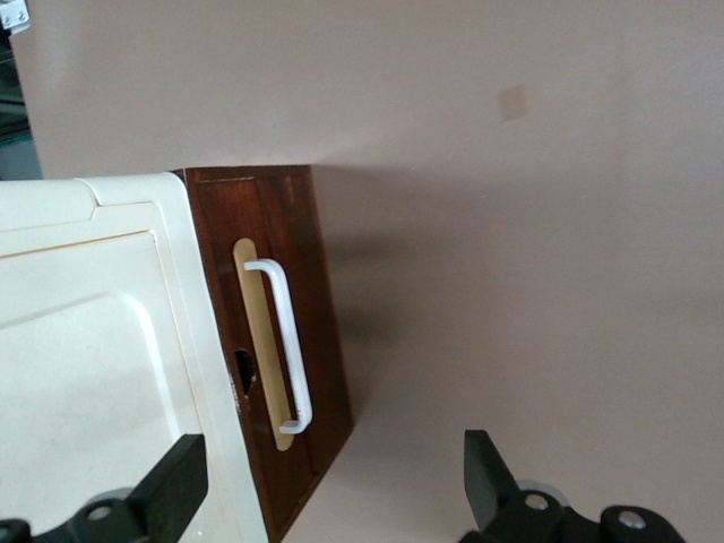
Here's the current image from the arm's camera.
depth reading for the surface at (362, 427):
0.589m
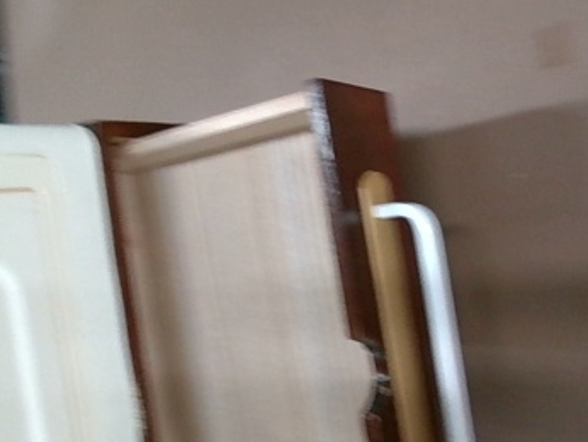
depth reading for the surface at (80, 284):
0.422m
